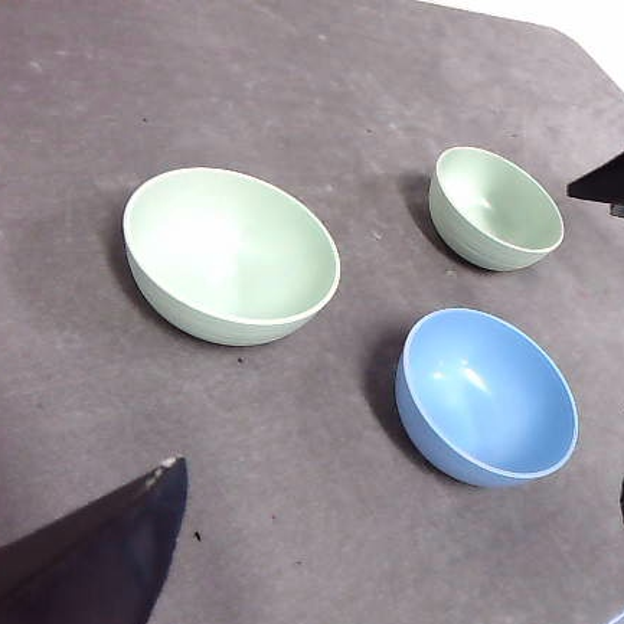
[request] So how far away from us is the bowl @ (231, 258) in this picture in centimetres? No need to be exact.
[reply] 47cm
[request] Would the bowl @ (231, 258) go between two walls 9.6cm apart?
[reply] No
